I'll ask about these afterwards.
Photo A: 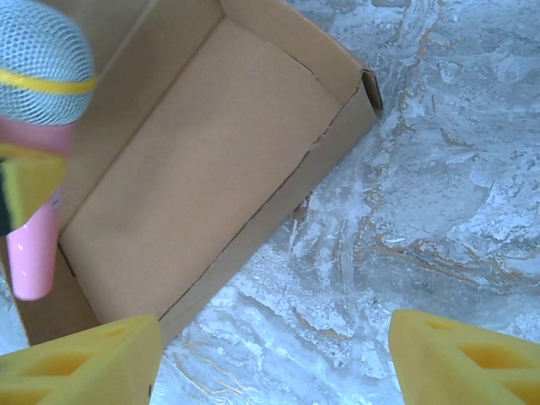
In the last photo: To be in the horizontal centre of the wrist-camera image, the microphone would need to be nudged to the right.
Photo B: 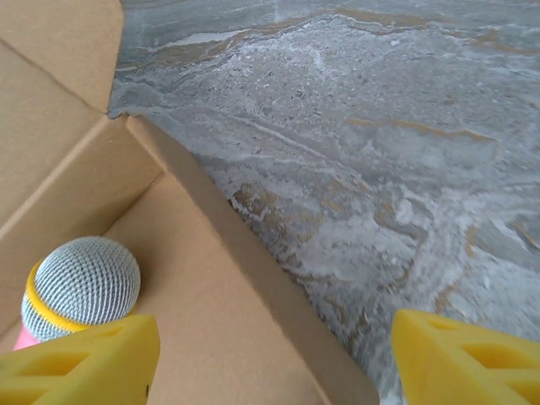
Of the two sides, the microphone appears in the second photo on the left.
